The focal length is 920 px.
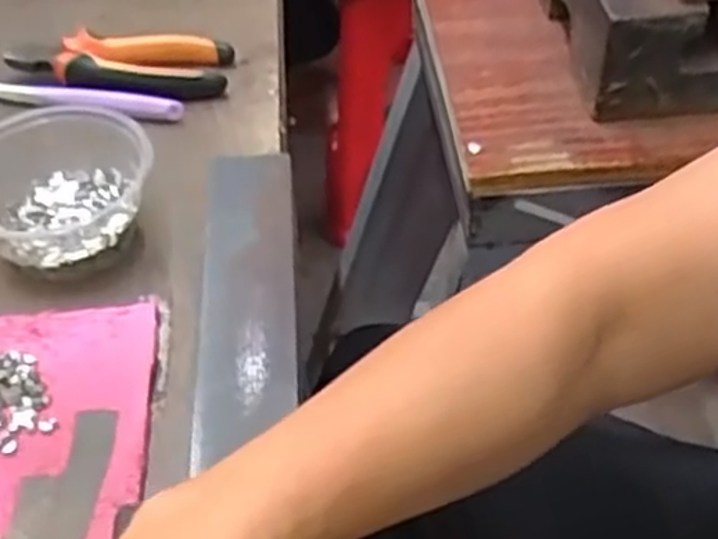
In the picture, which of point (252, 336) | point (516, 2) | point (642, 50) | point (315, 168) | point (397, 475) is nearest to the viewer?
point (397, 475)

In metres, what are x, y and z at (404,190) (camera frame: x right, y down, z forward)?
(0.047, -0.083, 0.965)

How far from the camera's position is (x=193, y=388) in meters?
0.45

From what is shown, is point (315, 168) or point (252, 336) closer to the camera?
point (252, 336)

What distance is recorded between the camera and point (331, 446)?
329mm

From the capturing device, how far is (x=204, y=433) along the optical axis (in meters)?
0.42

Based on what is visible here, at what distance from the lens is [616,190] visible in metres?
0.62

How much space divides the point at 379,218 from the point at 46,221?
51.5cm

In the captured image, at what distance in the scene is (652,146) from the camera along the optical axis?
0.62 m

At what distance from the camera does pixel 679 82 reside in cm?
61.9

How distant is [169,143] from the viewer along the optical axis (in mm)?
588

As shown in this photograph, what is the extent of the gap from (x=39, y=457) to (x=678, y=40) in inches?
18.22

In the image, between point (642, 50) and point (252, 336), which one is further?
point (642, 50)

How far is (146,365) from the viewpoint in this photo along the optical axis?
0.45 meters

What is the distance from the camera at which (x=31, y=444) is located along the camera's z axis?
1.347 ft

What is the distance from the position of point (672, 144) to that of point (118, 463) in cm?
41.7

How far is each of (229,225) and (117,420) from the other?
14.0cm

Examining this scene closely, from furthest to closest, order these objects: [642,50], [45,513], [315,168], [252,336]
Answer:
[315,168]
[642,50]
[252,336]
[45,513]

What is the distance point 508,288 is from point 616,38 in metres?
0.29

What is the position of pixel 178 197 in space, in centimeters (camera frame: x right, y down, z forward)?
(-10.5, -4.2, 53.4)

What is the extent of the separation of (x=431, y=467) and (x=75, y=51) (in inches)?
16.26

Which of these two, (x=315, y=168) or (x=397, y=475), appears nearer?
(x=397, y=475)

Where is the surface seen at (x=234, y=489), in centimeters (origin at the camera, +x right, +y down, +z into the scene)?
(-4.3, 7.6, 31.6)
